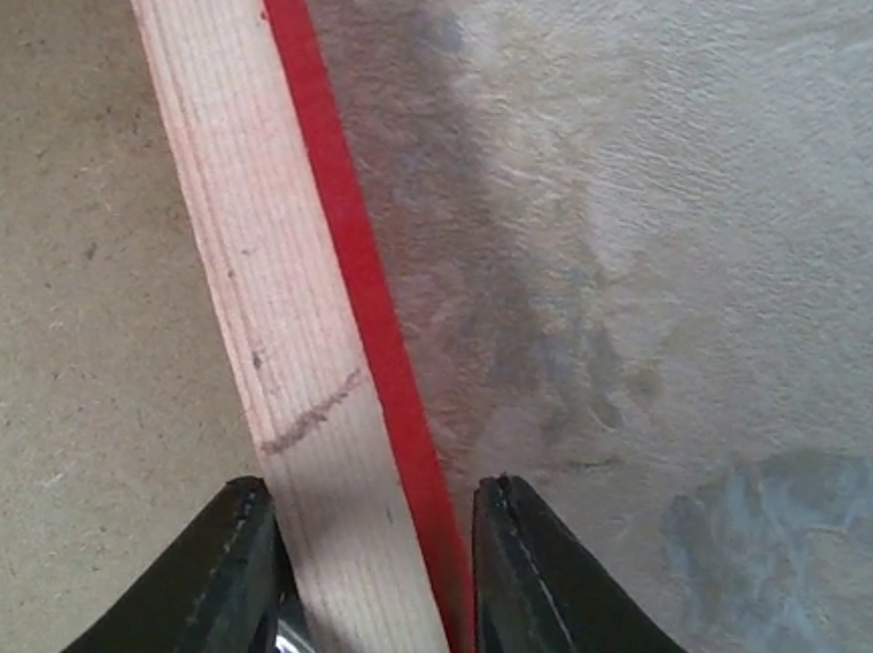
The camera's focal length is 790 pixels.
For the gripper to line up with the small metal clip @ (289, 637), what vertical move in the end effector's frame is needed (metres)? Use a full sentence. The up/down offset of the small metal clip @ (289, 637) from the tool axis, in the gripper's own frame, is 0.010 m down.
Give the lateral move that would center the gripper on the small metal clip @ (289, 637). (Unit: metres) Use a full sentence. The TCP must translate sideways to align with the small metal clip @ (289, 637), by 0.011 m to the left.
